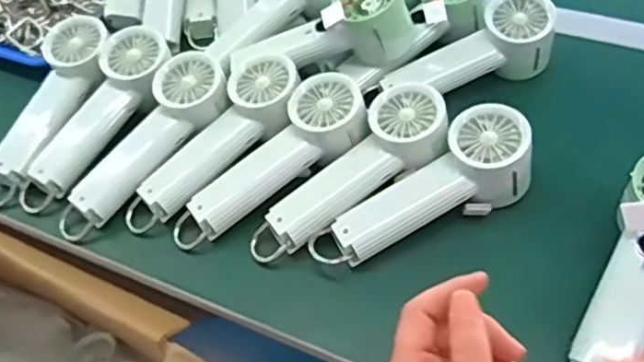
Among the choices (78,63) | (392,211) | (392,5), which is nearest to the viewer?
(392,211)

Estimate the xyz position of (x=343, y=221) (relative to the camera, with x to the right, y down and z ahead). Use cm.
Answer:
(1.7, 3.1, 49.4)

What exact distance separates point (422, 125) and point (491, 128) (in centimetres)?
5.7

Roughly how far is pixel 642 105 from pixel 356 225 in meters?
0.326

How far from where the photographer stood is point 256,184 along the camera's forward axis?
53.0cm

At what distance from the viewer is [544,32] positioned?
21.85 inches

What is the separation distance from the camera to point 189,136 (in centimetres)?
56.5

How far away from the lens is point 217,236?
0.521m

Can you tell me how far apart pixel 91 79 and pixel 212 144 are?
16.2cm

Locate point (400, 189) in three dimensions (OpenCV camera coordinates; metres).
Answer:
(0.064, 0.006, 0.499)

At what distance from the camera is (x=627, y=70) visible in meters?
0.602

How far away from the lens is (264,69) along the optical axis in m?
0.562

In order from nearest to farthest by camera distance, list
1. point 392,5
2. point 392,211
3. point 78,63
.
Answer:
point 392,211, point 392,5, point 78,63

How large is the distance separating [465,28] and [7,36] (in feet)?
1.625

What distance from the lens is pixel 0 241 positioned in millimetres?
571

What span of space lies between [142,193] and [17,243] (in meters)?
0.134

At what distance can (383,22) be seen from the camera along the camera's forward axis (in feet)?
1.811

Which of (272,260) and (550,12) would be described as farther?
(550,12)

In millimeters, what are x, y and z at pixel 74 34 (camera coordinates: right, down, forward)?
(-245, -146, 612)

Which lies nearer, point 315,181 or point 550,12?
point 315,181

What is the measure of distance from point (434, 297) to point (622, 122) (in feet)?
1.158

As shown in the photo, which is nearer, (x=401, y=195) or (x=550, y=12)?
(x=401, y=195)

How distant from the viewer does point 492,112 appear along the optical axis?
500mm
